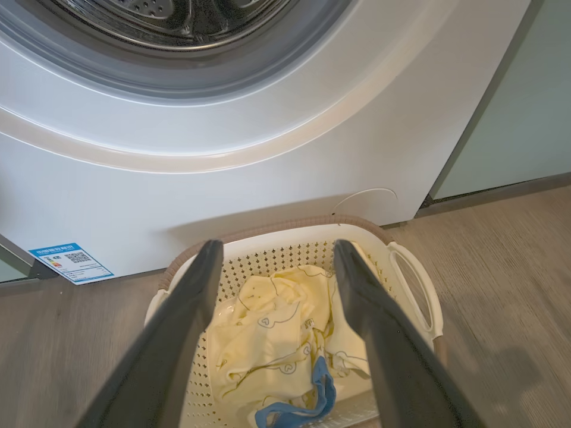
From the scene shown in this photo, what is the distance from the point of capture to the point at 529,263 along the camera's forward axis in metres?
0.51

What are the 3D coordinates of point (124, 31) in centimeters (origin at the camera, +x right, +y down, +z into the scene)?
(-13.4, -15.2, 23.3)

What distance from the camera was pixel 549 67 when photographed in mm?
314

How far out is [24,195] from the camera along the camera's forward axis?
0.31 meters

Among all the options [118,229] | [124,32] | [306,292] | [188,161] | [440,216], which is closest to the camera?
[124,32]

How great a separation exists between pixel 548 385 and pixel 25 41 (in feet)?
2.29

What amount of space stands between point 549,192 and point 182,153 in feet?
2.39

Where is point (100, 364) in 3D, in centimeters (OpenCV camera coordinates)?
(-27.8, 22.7, 43.2)

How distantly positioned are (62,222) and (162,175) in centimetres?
14.8

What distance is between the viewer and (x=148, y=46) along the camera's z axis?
24.7 cm

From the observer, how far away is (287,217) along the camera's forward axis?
0.44 meters

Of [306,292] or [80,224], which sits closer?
[80,224]

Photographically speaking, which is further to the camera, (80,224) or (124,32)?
(80,224)

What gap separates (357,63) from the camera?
11.10 inches

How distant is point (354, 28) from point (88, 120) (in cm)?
26.4

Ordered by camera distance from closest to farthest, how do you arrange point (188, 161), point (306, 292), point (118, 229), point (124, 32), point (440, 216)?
point (124, 32) → point (188, 161) → point (118, 229) → point (306, 292) → point (440, 216)

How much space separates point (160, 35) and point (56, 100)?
0.365 ft

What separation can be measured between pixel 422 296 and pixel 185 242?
32.9 centimetres

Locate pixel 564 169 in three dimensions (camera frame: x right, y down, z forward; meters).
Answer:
(0.499, -0.079, 0.509)

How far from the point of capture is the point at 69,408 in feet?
1.31

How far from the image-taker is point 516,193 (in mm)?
599

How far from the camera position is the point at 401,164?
39.6 cm

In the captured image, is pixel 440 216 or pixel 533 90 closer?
pixel 533 90
